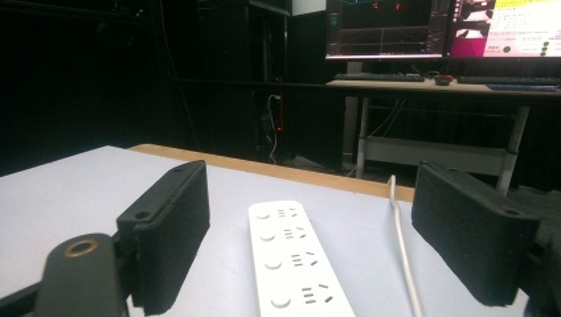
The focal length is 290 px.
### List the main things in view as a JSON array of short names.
["power strip", "white cable", "gripper jaws", "white tabletop", "desk", "monitors", "keyboards"]

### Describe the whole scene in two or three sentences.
A white power strip and a white cable lie on a white tabletop with a wood-coloured edge, between two black gripper jaws. Behind the table, a desk holds lit monitors and keyboards. The rest of the background is mostly dark.

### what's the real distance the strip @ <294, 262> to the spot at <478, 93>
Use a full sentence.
Measured in 3D, the distance from the strip @ <294, 262> to the spot at <478, 93> is 104.9 centimetres.

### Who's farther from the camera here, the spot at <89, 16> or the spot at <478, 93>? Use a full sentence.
Looking at the spot at <89, 16> and the spot at <478, 93>, the one further back is the spot at <89, 16>.

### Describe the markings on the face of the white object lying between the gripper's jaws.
It has a row of round buttons down one side, with groups of dark socket slots beside them.

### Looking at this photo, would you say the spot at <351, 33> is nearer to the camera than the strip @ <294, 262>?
no

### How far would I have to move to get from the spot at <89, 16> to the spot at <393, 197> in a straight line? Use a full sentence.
Going straight from the spot at <89, 16> to the spot at <393, 197> covers 144.7 centimetres.

